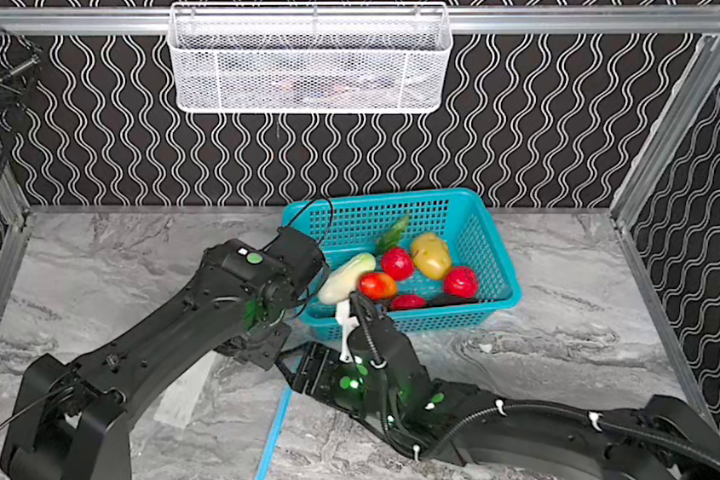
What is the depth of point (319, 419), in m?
0.960
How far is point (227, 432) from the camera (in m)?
0.948
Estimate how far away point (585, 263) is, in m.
1.162
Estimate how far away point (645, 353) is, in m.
1.031
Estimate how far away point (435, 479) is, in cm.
90.4
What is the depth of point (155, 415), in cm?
95.9
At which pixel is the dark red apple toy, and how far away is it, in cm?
(398, 264), 107.9 cm
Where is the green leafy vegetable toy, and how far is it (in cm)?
(390, 240), 111.6 cm
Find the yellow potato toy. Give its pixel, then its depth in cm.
(429, 255), 110.3 cm
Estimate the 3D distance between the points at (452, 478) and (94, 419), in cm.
57.5
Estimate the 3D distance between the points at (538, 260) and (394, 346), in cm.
60.8
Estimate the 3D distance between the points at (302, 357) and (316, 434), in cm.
20.9
